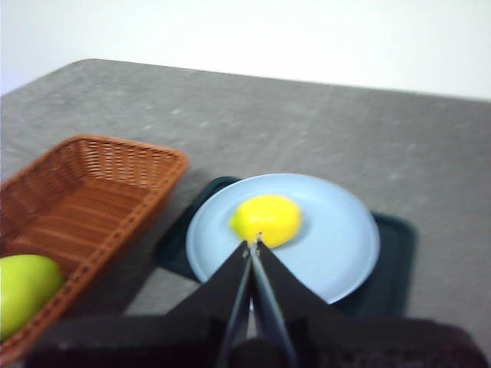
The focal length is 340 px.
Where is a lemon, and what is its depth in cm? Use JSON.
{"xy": [273, 215], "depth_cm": 34.9}
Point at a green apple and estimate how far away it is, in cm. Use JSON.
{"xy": [31, 276], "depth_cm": 29.4}
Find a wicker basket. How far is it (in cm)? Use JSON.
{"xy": [80, 202], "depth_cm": 45.8}
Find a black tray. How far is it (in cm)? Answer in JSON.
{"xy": [380, 297], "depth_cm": 32.9}
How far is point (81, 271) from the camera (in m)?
0.303
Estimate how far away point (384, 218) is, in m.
0.403
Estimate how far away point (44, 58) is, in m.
1.006
